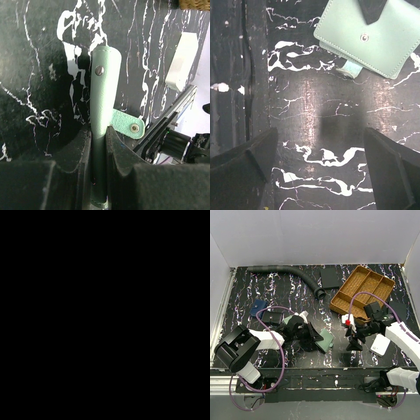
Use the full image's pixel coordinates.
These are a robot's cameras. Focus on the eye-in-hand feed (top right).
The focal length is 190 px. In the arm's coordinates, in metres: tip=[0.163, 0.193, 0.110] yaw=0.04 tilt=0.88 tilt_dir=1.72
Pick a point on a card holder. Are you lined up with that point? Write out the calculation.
Card holder: pixel (375, 31)
Spot straight below the gripper: (330, 121)
Offset right in the picture: about 0.051 m
Offset up in the picture: about 0.099 m
Picture right, in the arm's axes = (cos(yaw), sin(yaw)) = (cos(0.04), sin(0.04)) = (0.999, 0.040)
Picture up, in the arm's axes = (-sin(yaw), cos(yaw)) = (-0.040, 0.999)
Move = offset right * picture right + offset up * picture up = 0.051 * (0.999, 0.040) + 0.099 * (-0.040, 0.999) = (0.047, 0.101) m
Target = tip + move = (0.163, 0.193) + (0.047, 0.101) = (0.210, 0.294) m
Length of the move = sqrt(0.047^2 + 0.101^2) = 0.111 m
Lined up (within 0.02 m)? 0.111 >= 0.02, so no
